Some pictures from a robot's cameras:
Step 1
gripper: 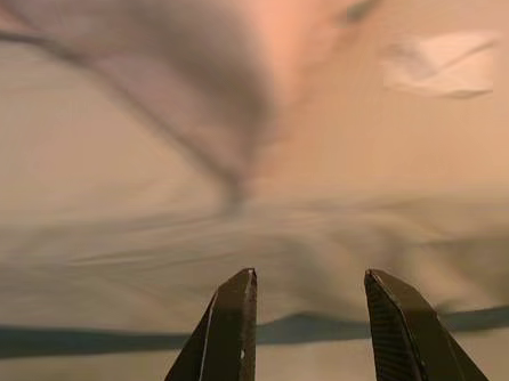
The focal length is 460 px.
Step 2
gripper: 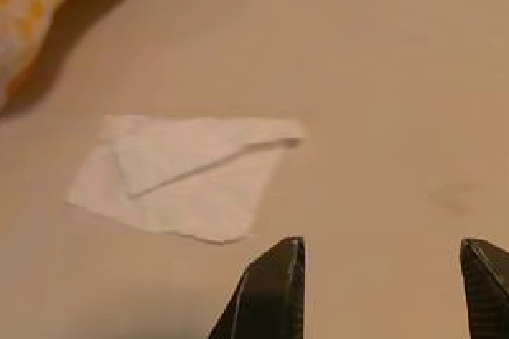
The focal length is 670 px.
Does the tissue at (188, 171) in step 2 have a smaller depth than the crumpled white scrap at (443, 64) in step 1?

yes

